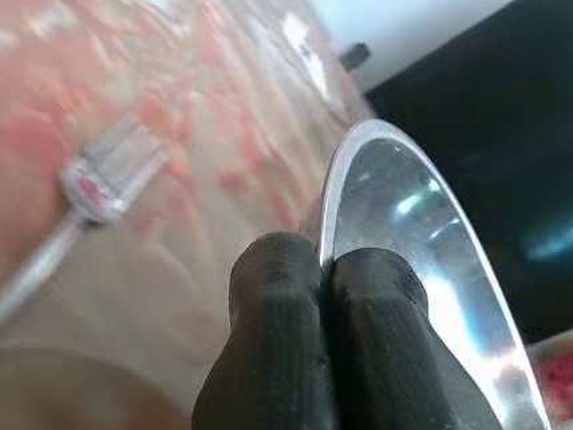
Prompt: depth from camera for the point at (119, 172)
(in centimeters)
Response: Roughly 20.7 centimeters

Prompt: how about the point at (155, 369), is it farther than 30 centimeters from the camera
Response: No

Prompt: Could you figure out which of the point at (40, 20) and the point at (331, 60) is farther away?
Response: The point at (331, 60)

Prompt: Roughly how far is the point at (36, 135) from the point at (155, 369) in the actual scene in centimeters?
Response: Roughly 8.5 centimeters

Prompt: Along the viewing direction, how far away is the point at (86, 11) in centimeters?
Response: Roughly 24.4 centimeters

